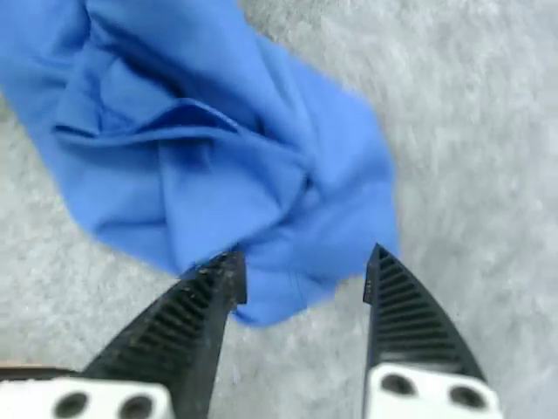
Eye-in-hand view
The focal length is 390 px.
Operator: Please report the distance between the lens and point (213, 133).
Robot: 157 mm
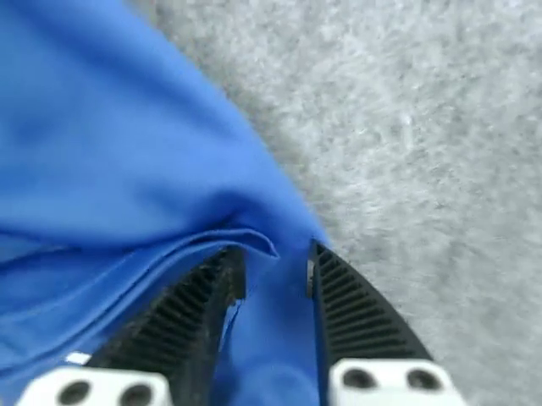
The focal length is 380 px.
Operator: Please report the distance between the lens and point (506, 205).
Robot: 142 mm
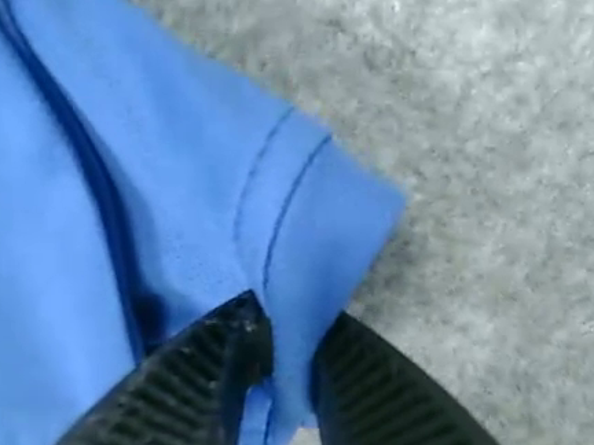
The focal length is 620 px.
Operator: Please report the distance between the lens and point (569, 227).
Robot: 142 mm
